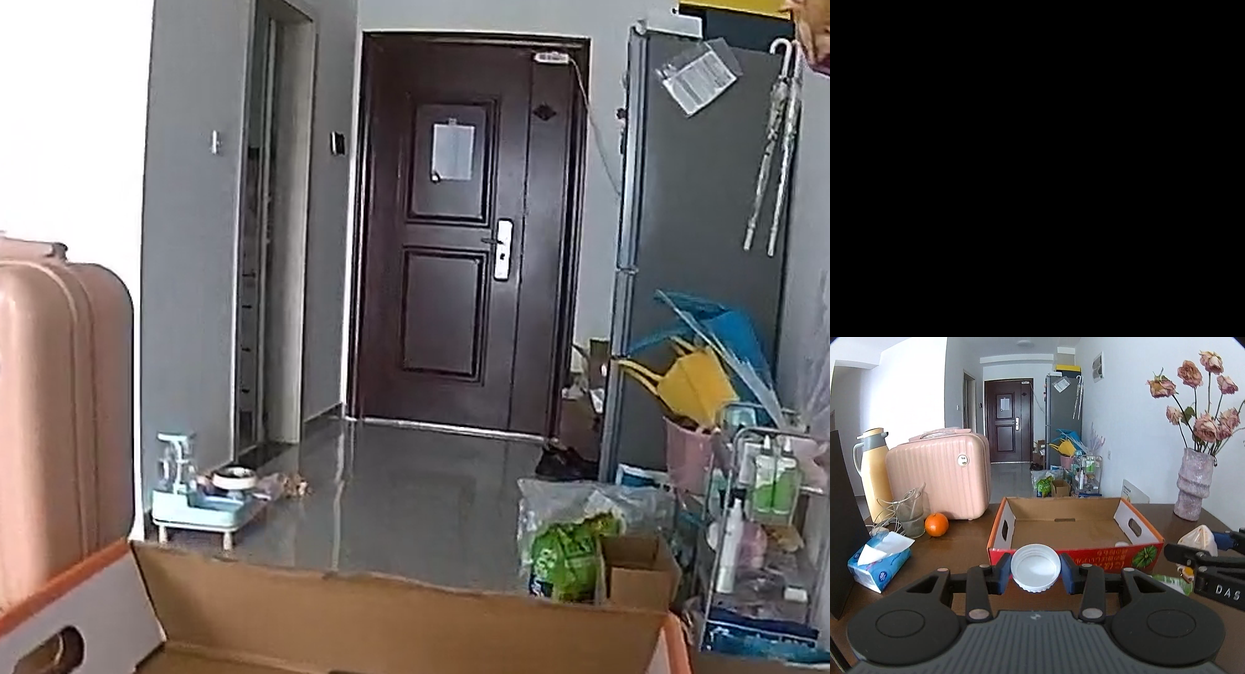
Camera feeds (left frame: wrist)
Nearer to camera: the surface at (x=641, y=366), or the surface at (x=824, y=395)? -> The surface at (x=824, y=395) is nearer the lens.
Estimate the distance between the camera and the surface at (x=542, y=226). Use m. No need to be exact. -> The surface at (x=542, y=226) sits about 4.8 metres away.
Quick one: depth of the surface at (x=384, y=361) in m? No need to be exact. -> I'd estimate 5.0 metres.
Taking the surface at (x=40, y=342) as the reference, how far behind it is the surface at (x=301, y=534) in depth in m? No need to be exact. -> I'd say 2.7 metres.
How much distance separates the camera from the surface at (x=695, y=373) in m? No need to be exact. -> Maybe 2.6 metres.
